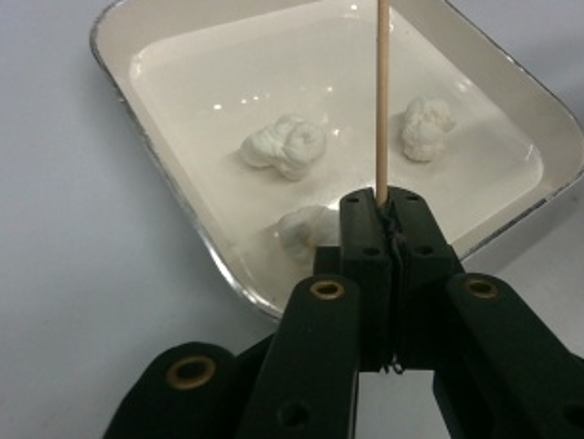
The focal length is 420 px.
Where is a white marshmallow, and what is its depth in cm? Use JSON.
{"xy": [285, 147], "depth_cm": 14.8}
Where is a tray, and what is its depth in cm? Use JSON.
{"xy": [226, 54], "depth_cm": 17.5}
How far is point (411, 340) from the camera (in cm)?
8.1
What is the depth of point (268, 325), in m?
0.12
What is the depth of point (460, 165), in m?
0.17
